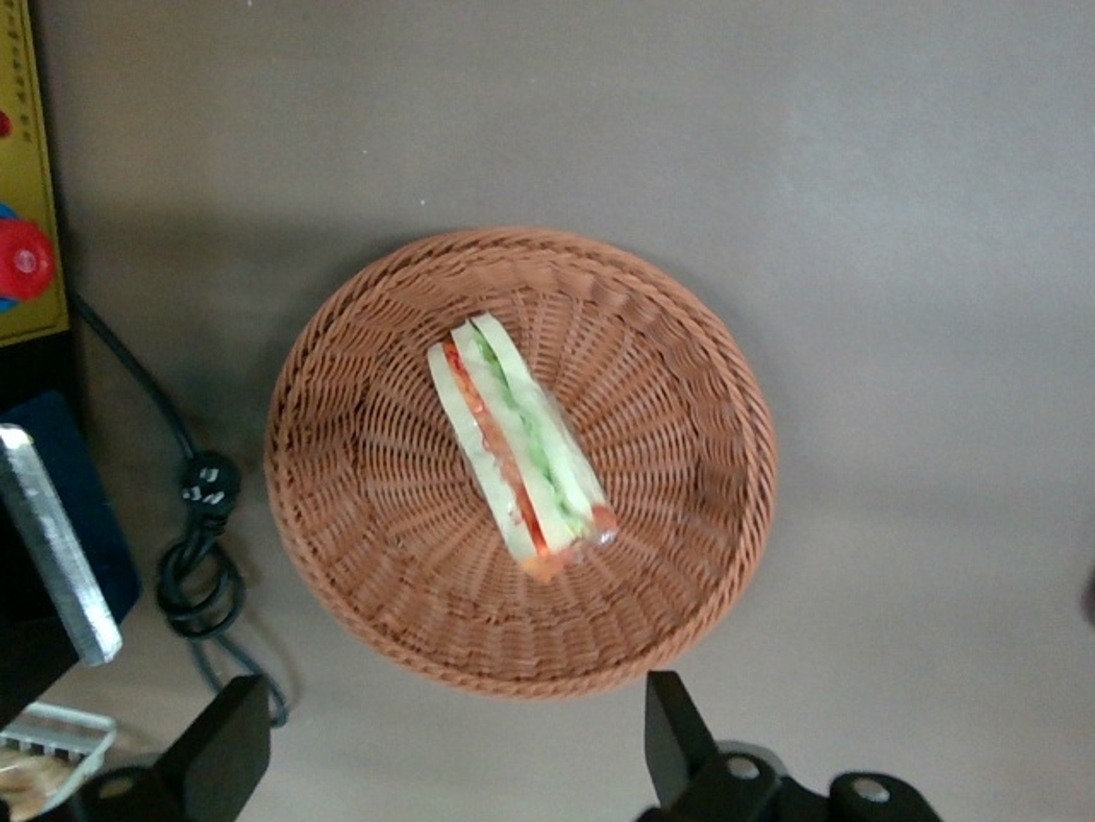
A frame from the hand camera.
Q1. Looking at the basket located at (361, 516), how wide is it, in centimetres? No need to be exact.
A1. around 29 centimetres

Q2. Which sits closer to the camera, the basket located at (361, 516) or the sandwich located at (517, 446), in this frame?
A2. the sandwich

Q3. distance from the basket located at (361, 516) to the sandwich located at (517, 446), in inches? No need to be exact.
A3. around 6 inches

